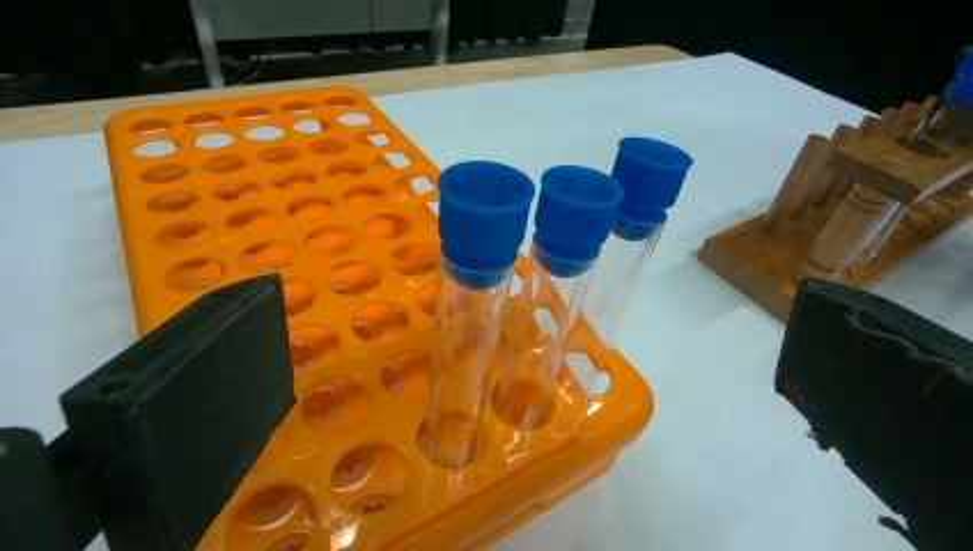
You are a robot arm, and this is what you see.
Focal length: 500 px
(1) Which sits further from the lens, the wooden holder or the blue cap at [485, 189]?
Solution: It would be the wooden holder.
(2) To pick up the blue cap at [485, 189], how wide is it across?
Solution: Close to 0.6 inches.
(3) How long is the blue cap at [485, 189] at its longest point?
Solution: 0.9 inches end to end.
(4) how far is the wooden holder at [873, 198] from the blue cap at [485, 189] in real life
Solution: 8.3 inches or so.
